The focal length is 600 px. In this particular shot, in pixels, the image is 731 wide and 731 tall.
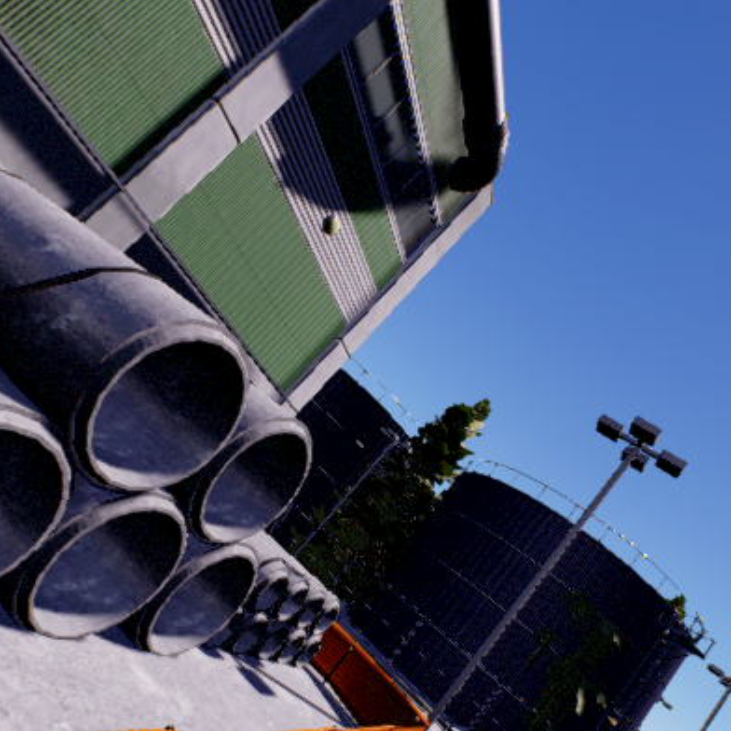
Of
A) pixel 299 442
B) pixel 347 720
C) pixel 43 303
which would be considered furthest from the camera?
pixel 347 720

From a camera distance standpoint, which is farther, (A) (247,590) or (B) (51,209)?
(A) (247,590)

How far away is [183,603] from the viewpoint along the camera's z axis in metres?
9.34

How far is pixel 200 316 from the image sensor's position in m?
6.27

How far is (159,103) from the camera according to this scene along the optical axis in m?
11.7

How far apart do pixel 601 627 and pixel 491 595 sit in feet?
19.6

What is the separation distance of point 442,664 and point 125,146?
27.9m

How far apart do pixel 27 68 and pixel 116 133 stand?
176cm

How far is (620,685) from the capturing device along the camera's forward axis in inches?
1156

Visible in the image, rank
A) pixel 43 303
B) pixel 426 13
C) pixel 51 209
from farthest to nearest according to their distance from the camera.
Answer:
pixel 426 13
pixel 51 209
pixel 43 303

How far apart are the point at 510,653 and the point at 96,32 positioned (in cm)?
2996

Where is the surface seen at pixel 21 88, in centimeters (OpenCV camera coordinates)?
(-517, -409, 1009)

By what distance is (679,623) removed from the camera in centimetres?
3098

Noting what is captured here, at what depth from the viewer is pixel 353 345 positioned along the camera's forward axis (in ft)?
63.7

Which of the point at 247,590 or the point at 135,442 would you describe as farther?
the point at 247,590

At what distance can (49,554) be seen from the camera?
5954mm

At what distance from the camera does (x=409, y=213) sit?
18.9 m

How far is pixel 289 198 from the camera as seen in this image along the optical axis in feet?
49.1

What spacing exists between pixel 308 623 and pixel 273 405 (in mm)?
6926

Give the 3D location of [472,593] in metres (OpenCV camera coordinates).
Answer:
(5.98, 12.71, 31.26)

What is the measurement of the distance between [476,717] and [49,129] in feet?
91.4

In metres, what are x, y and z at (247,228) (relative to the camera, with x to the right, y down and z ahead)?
(-2.65, -3.01, 14.44)

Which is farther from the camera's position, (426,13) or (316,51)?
(426,13)
